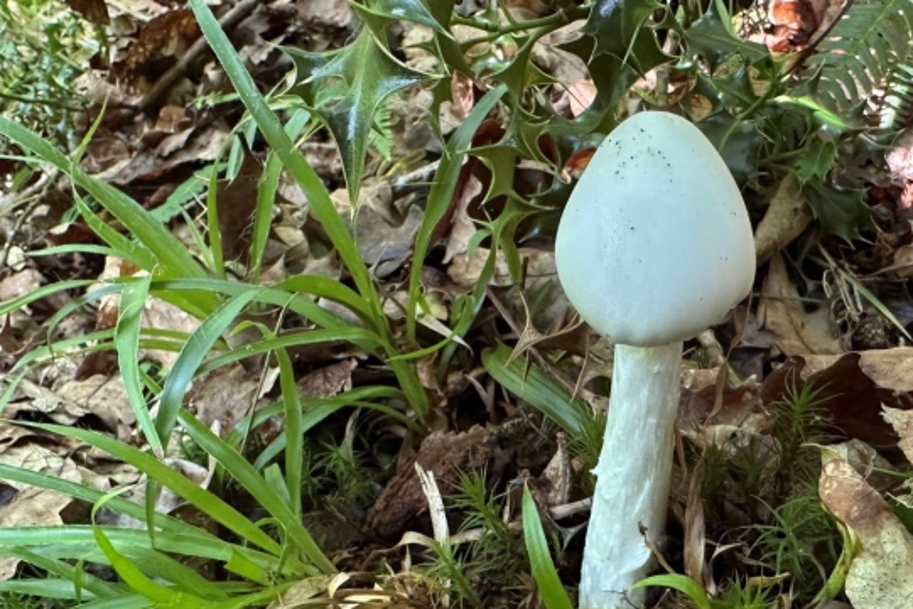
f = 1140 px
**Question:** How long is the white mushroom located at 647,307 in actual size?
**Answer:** ~97 millimetres.

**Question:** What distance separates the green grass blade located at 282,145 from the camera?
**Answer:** ~296 millimetres.

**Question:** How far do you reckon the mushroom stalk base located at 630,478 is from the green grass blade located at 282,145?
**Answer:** ~125 millimetres.

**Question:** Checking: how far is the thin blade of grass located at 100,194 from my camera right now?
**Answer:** ~299 millimetres.

